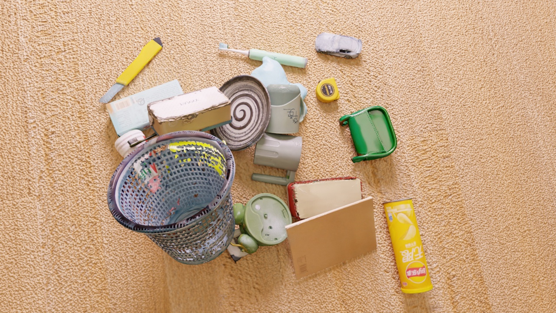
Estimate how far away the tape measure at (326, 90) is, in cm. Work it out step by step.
Edge pixels: (323, 79), (330, 102)
Physical size across the view ~ 5.9 cm
Size in pixels = sqrt((330 - 323)**2 + (102 - 79)**2) = 24 px
Focal length ~ 400 px
Distance from the camera = focal length * physical size / size in pixels = 400 * 5.9 / 24 = 98.3 cm
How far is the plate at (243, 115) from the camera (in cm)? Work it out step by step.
Edge pixels: (240, 75), (240, 150)
Physical size across the view ~ 17.3 cm
Size in pixels = 150 - 75 = 75 px
Distance from the camera = focal length * physical size / size in pixels = 400 * 17.3 / 75 = 92.3 cm
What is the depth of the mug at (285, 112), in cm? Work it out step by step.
Edge pixels: (283, 84), (283, 134)
Physical size across the view ~ 11.5 cm
Size in pixels = 134 - 84 = 50 px
Distance from the camera = focal length * physical size / size in pixels = 400 * 11.5 / 50 = 92.0 cm
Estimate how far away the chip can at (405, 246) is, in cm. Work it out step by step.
Edge pixels: (397, 200), (417, 293)
Physical size across the view ~ 22.4 cm
Size in pixels = sqrt((417 - 397)**2 + (293 - 200)**2) = 95 px
Distance from the camera = focal length * physical size / size in pixels = 400 * 22.4 / 95 = 94.3 cm
